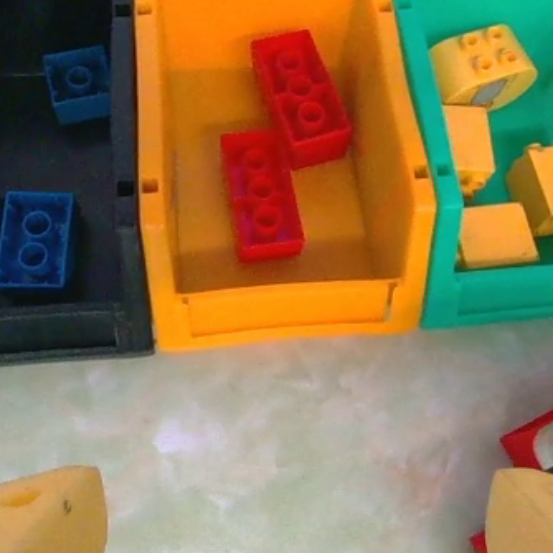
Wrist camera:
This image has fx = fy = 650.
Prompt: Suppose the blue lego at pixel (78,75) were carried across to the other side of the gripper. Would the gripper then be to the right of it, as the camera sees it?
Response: No.

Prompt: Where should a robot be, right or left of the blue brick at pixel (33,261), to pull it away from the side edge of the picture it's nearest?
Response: Right.

